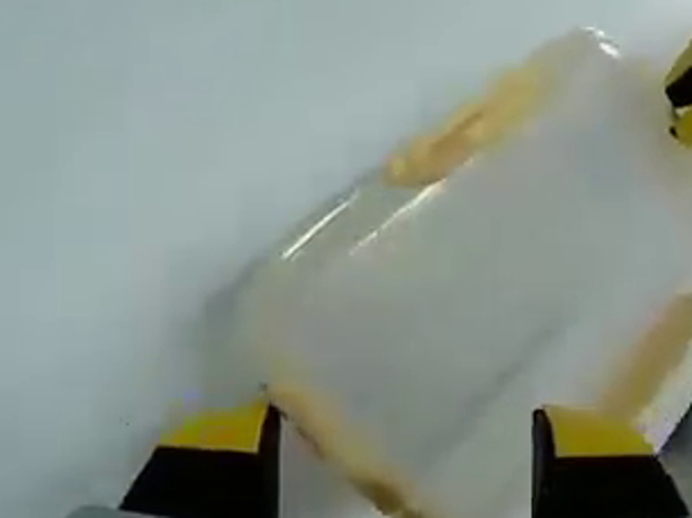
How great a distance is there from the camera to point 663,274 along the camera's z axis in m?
0.234

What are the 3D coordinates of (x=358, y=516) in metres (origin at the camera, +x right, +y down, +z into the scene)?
(0.002, 0.112, 0.186)

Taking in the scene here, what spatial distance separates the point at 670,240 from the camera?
238 millimetres

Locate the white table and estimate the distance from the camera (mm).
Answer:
[35,37], 166 mm

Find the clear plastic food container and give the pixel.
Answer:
(487, 288)

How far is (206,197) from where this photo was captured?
182 millimetres

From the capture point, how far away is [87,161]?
0.171m

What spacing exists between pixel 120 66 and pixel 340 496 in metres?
0.201

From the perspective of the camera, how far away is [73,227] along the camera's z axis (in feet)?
0.554

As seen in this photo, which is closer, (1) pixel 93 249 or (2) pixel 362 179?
(1) pixel 93 249

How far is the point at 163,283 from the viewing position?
0.176 metres

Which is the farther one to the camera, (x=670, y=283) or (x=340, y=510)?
(x=670, y=283)

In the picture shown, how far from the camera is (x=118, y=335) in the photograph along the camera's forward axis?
0.560ft

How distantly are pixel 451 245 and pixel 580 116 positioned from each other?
10.8 cm

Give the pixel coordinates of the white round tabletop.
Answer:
(80,14)

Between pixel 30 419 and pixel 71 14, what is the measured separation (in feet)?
0.570

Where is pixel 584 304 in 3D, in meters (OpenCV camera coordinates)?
(0.118, 0.026, 0.219)

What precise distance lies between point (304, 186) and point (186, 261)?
0.056 metres

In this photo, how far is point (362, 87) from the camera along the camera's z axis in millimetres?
200
